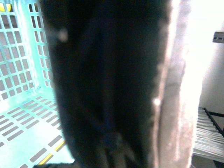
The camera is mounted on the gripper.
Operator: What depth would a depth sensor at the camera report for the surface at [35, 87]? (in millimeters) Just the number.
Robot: 310
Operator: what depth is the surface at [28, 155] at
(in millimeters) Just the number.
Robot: 197
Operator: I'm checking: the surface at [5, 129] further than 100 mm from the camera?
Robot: Yes.
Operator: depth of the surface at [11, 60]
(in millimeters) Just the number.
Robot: 259
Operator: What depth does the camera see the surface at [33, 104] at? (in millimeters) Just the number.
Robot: 292
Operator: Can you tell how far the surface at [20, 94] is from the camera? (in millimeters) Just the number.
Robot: 286
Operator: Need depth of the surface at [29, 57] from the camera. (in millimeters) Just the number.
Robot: 285
